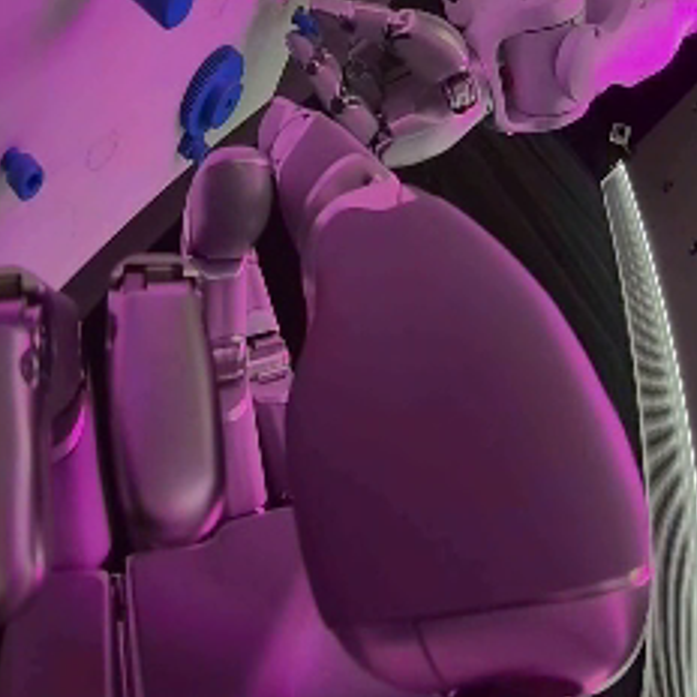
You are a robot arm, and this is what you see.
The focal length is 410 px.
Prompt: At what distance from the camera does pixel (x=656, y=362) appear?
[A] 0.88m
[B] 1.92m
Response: [B]

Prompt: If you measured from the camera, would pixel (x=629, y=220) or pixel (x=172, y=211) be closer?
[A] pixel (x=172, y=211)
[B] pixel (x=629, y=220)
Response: [A]

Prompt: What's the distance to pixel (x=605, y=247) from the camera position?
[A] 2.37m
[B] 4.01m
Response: [A]

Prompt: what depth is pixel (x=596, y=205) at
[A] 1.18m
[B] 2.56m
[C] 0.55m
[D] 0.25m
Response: [B]

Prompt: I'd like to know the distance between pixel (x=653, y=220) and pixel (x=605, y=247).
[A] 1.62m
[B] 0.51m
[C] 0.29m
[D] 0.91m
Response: [B]

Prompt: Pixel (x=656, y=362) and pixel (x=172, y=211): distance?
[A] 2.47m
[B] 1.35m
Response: [A]

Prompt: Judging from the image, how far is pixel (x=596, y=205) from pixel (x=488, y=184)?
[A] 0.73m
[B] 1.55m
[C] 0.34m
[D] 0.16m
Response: [B]

